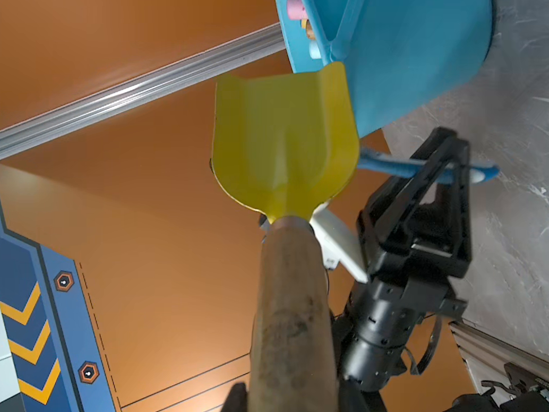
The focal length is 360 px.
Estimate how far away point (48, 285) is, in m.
0.815
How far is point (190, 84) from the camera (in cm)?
87.0
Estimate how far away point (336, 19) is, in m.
0.307
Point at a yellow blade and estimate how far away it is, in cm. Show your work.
Pixel: (273, 173)
Edges: (213, 153), (357, 136)
Size in the image = sqrt((357 - 213)^2 + (153 - 136)^2) = 145 px
Real size ≈ 5.7 cm
Distance from the camera = focal length * real size / size in the image = 360 * 5.7 / 145 = 14.2 cm
